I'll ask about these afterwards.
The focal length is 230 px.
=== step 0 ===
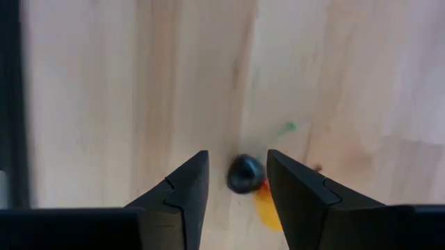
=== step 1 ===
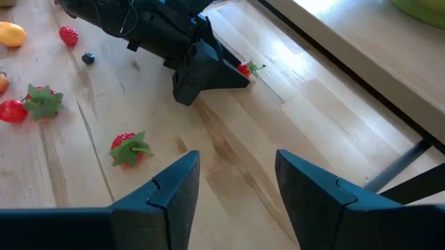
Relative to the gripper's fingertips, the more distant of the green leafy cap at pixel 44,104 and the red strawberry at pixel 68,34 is the red strawberry.
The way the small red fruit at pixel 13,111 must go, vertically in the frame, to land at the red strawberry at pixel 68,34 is up.
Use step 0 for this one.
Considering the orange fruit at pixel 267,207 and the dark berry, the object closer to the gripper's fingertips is the dark berry.
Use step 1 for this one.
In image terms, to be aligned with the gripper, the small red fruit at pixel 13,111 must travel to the right.
